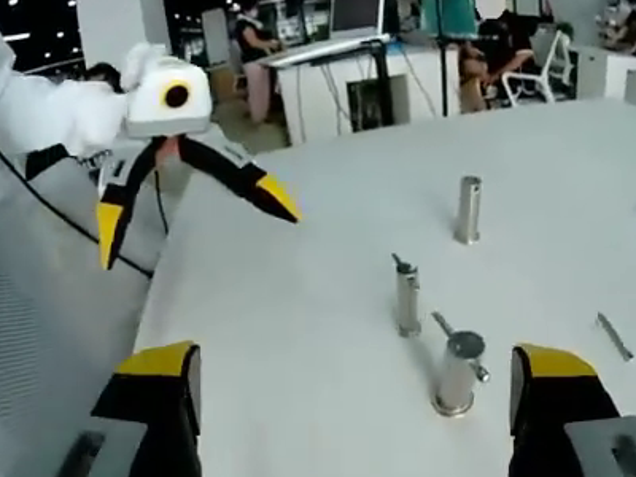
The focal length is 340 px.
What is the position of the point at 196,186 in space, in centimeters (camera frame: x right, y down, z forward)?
(-20.7, -8.4, 54.4)

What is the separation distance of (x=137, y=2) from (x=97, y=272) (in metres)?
4.164

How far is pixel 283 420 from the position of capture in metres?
0.197

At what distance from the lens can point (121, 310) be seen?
306mm

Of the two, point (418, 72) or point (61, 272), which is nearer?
point (61, 272)

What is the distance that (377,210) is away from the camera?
387mm

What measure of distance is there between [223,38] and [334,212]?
510.9 centimetres

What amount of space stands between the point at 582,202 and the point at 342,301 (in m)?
0.313

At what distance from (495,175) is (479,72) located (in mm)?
1948

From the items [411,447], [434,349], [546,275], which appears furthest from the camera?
[546,275]

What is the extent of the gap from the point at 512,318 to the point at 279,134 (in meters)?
3.250

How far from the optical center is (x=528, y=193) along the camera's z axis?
1.174 ft

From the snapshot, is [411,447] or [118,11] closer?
[411,447]

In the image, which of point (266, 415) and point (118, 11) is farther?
point (118, 11)

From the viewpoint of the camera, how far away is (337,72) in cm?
192.7

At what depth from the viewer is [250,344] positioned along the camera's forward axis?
0.839 feet

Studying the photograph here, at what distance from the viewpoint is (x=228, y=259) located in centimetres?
35.6

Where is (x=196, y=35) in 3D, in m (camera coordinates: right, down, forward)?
(-1.896, -2.987, 4.196)

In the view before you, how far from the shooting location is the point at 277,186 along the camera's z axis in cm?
28.7

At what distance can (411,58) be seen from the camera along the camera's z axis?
1853mm

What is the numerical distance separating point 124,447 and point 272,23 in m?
5.050

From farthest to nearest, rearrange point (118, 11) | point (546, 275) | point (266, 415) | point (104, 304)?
1. point (118, 11)
2. point (104, 304)
3. point (546, 275)
4. point (266, 415)

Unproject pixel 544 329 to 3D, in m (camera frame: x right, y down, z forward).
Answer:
(0.167, 0.074, 0.206)
